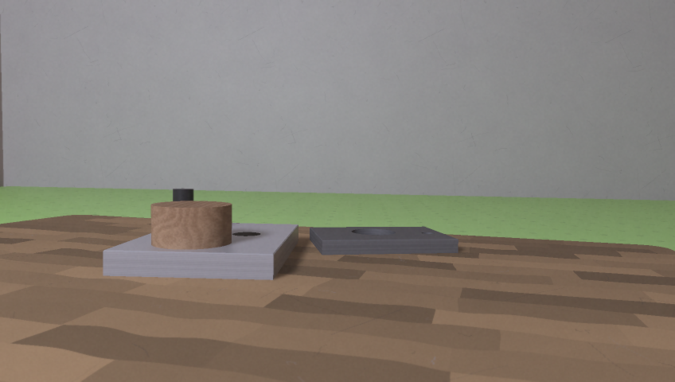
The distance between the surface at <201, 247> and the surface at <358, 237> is 4.3 inches.
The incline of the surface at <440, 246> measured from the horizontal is 90°.
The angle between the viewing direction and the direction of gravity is 87°.
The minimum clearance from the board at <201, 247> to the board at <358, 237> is 0.4 inches.
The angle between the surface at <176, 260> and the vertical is 0°.
